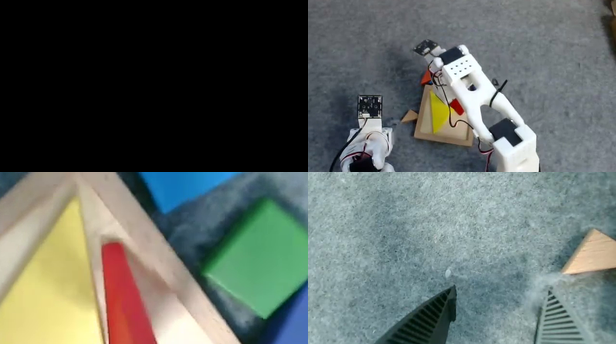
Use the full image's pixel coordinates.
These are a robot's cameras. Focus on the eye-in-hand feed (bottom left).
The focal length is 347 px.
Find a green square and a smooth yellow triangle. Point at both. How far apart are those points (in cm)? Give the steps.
Green square: pixel (264, 256), depth ≈ 12.9 cm
Smooth yellow triangle: pixel (42, 308), depth ≈ 14.2 cm
Gap across the image ≈ 8.8 cm
Depth gap = 14.2 − 12.9 = 1.3 cm
Distance = √(gap across the image² + depth gap²) = √(8.8² + 1.3²) = 8.9 cm
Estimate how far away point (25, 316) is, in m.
0.144
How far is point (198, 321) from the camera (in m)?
0.142
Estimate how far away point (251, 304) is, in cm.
13.8
